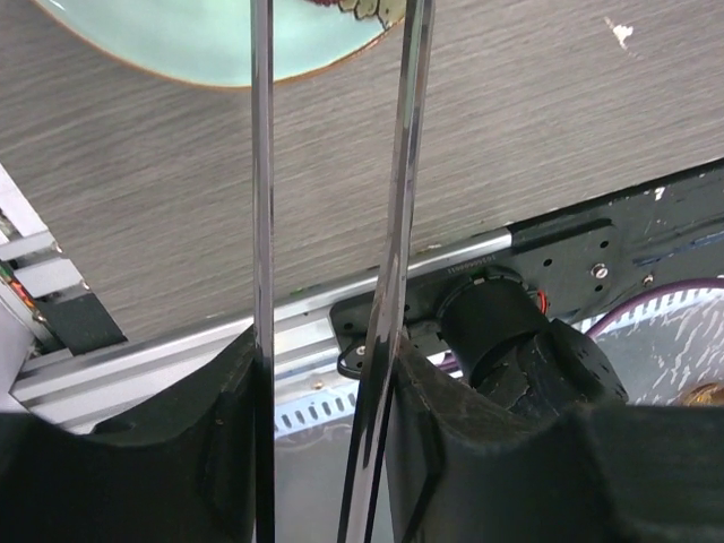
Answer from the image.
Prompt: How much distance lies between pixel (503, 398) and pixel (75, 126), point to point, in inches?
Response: 9.6 in

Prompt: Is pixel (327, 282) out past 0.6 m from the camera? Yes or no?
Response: no

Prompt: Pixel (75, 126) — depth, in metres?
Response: 0.224 m

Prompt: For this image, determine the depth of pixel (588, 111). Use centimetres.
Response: 28.6 cm

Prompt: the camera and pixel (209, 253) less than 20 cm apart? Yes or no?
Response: no

